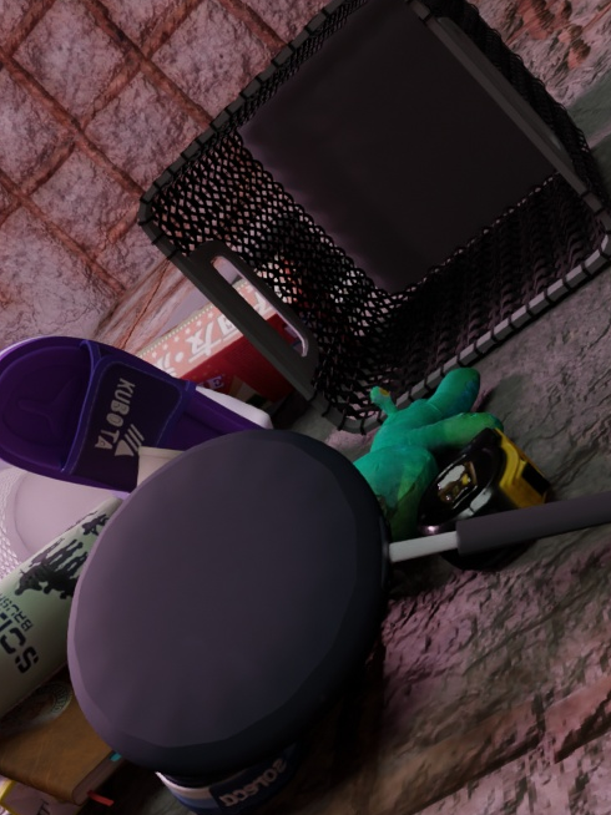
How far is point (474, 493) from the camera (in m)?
0.587
